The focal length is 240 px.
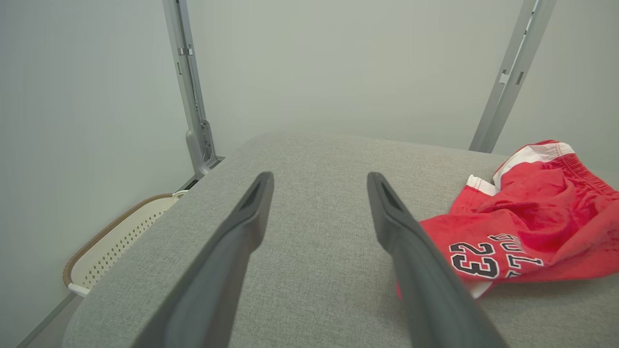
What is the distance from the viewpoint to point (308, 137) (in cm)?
51.5

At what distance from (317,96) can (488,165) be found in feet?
1.716

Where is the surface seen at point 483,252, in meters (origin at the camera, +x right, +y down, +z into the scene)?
(0.144, 0.070, 0.189)

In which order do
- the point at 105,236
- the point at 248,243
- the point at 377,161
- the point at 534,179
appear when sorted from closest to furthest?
1. the point at 248,243
2. the point at 534,179
3. the point at 377,161
4. the point at 105,236

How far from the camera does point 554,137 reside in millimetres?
676

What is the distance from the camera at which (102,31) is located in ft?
1.534

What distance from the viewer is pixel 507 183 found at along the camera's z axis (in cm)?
30.3

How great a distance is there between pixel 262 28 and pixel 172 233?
66.9 cm

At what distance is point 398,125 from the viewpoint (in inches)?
30.38

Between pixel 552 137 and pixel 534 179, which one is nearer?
pixel 534 179

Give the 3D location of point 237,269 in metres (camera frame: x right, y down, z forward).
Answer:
(-0.021, 0.031, 0.070)

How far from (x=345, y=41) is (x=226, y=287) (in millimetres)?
752

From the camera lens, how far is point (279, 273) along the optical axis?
23.3cm

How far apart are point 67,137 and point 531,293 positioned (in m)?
0.728

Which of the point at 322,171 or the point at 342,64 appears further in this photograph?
the point at 342,64

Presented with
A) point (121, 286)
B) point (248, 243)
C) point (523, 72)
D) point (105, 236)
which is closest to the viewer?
point (248, 243)

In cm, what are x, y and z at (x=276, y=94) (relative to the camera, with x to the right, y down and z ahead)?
(-10.9, -25.0, 81.3)

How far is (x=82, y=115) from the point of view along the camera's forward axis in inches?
17.90

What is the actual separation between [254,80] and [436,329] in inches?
33.51

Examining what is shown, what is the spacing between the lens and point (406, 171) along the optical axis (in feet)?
1.251

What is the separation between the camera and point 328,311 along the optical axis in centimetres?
20.5

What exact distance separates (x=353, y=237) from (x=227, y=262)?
0.720 ft
